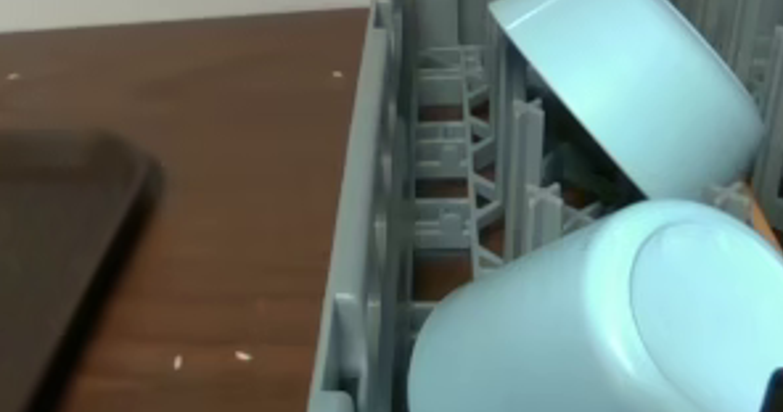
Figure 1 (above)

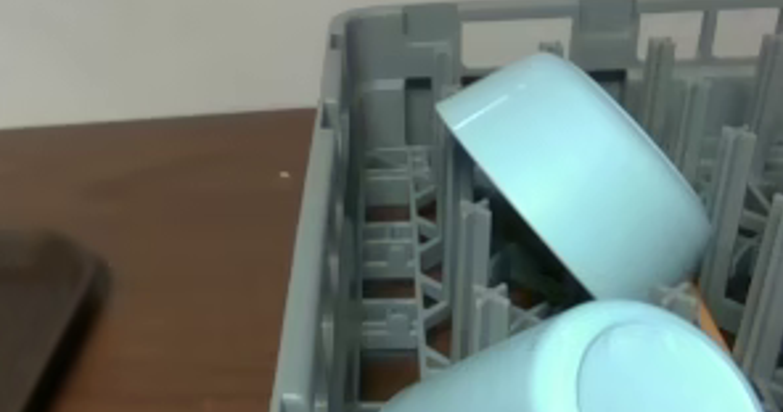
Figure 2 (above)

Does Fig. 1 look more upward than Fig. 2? no
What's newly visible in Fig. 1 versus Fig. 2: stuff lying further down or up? down
